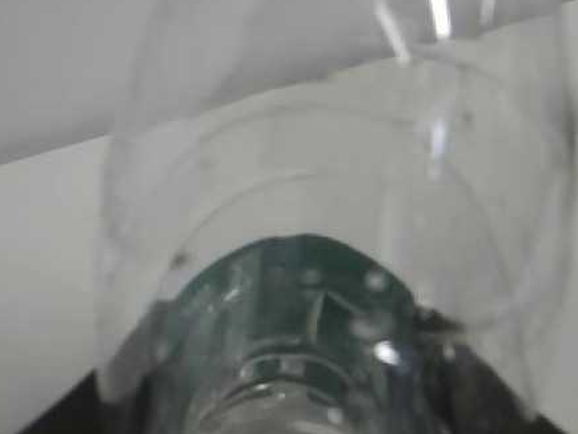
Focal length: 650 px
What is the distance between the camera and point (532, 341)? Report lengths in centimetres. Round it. 23 centimetres.
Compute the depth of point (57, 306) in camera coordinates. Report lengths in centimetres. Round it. 21 centimetres.
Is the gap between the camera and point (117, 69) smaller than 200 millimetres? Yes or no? No.
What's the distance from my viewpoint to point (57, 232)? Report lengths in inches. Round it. 9 inches.
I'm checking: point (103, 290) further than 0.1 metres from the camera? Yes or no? Yes.
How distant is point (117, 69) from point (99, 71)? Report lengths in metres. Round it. 0.01 metres.
